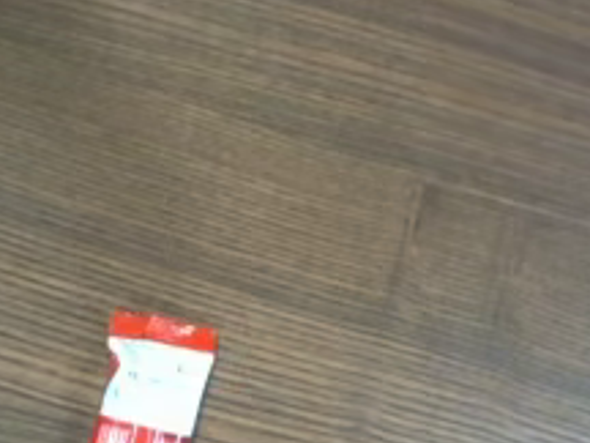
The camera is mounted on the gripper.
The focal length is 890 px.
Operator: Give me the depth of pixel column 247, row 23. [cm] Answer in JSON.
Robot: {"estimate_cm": 28.8}
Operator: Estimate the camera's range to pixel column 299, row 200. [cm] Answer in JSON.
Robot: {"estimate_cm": 28.3}
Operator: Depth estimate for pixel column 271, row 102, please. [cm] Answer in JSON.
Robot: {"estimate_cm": 28.6}
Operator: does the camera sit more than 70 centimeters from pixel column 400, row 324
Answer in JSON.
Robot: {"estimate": false}
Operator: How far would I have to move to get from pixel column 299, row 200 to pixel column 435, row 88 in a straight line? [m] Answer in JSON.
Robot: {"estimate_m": 0.060}
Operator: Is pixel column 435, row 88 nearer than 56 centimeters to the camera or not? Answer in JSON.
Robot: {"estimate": true}
